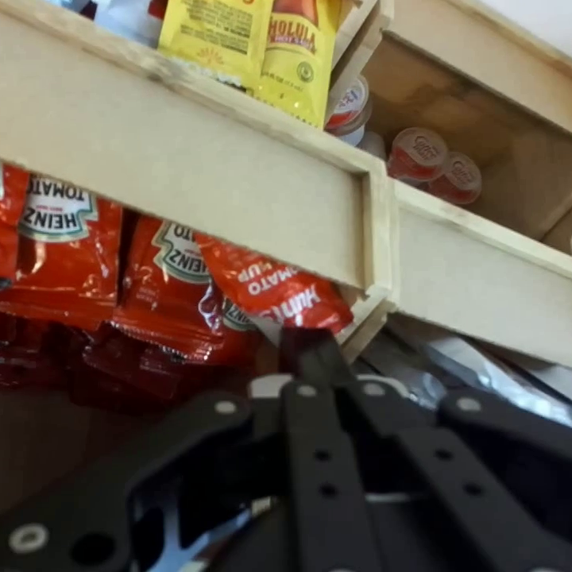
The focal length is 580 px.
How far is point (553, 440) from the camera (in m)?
0.107
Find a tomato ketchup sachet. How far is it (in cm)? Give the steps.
Location: (276, 292)
Endpoints: (260, 315), (280, 262)
Apparent span = sqrt((280 - 260)^2 + (315 - 262)^2) = 57 px
Actual span ≈ 1.7 cm
Depth = focal length * actual span / apparent span = 580 * 1.7 / 57 = 17.3 cm
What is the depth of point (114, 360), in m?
0.220
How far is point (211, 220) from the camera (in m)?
0.158
